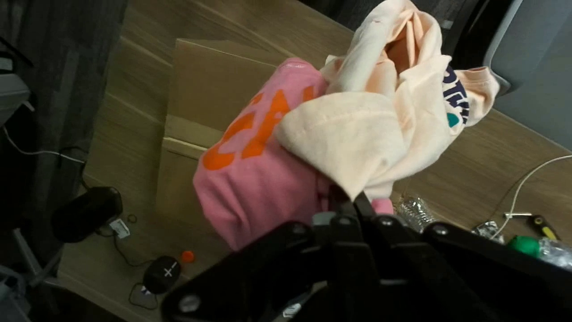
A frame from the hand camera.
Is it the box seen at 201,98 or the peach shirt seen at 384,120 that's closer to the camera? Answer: The peach shirt
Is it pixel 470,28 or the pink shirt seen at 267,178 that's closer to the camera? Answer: The pink shirt seen at 267,178
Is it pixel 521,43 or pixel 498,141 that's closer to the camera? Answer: Pixel 521,43
